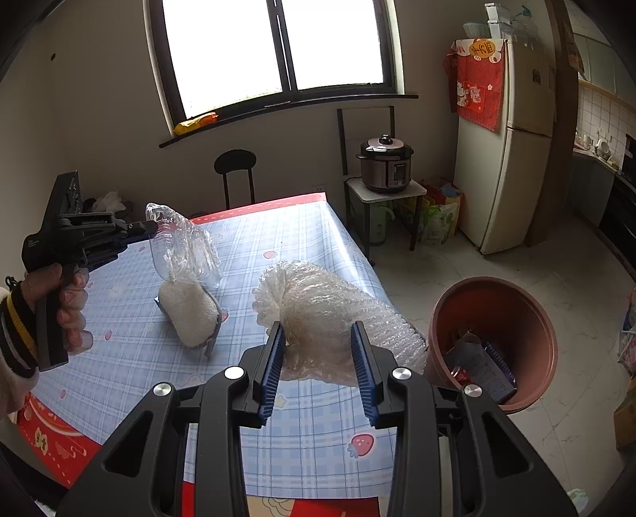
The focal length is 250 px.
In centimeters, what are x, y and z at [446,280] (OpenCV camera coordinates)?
(75.1, 9.2, 126.8)

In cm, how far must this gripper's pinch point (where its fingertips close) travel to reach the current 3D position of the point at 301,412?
18.0

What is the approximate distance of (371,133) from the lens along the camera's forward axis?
52.01 inches

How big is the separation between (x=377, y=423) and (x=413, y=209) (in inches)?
58.66

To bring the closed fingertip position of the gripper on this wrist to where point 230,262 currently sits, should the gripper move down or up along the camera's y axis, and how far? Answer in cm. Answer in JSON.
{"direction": "up", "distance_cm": 4.2}

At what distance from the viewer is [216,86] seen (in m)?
1.06

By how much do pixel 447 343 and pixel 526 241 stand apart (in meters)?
1.65

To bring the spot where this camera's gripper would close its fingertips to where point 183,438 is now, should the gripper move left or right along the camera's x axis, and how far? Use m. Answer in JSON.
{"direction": "left", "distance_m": 0.044}

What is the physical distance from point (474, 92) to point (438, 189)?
0.74m

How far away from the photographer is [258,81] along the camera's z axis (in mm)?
1112

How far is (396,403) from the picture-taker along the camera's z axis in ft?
0.21

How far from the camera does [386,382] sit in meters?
0.07

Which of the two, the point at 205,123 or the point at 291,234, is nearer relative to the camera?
the point at 291,234

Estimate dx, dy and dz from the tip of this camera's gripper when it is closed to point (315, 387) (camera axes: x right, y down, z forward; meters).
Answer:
(-0.002, 0.110, 0.136)

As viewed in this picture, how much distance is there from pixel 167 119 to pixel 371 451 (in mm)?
1593

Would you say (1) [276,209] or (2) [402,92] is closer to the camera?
(1) [276,209]

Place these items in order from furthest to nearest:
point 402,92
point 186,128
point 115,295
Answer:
point 402,92 > point 186,128 > point 115,295

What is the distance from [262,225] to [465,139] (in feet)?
4.67

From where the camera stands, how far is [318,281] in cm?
12.3

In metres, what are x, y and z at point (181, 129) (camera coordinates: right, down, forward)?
(-0.752, -0.753, 1.060)

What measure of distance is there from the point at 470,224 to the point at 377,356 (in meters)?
1.70

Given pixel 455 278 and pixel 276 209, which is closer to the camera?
pixel 276 209

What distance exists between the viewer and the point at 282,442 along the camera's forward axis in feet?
0.73

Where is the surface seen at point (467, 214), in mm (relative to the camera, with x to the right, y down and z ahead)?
(1026, -341, 1417)

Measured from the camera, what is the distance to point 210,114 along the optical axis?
42.33 inches

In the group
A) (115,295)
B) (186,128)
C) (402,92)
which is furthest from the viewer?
(402,92)

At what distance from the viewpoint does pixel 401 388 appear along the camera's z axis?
0.07 metres
